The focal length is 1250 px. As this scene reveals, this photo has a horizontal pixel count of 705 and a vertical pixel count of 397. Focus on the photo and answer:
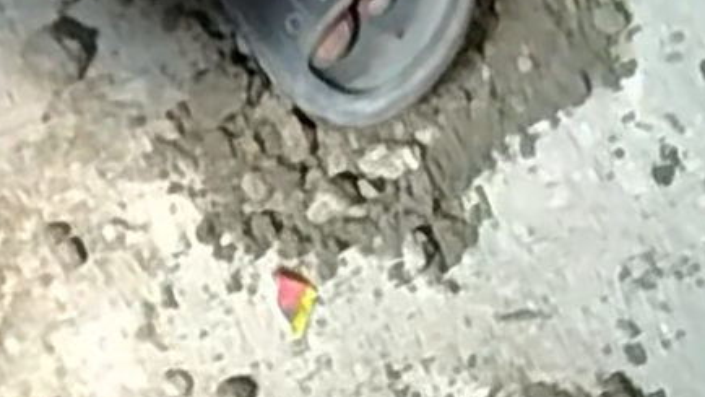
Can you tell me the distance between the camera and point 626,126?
0.60 metres

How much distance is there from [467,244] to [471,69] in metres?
0.08

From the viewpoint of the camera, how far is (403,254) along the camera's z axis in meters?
0.58

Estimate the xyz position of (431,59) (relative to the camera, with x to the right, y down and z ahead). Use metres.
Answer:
(0.034, -0.061, 0.550)

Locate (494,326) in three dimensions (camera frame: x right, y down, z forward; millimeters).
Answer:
(65, 59, 575)

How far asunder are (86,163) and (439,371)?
0.20 meters

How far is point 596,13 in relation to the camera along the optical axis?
0.61 meters

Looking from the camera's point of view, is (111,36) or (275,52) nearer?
(275,52)

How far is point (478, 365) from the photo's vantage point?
57.1 cm

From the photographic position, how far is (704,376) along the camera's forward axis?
57.2cm

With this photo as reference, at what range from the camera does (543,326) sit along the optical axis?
0.58 m

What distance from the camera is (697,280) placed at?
584 mm

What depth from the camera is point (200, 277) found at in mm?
584

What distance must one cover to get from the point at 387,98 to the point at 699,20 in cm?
17.3

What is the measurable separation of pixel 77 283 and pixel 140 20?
0.14 meters

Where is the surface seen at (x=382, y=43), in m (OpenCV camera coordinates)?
(0.014, -0.070, 0.572)

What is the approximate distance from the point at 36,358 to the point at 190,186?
0.11m

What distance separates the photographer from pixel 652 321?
57.8 cm

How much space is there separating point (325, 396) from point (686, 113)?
0.22m
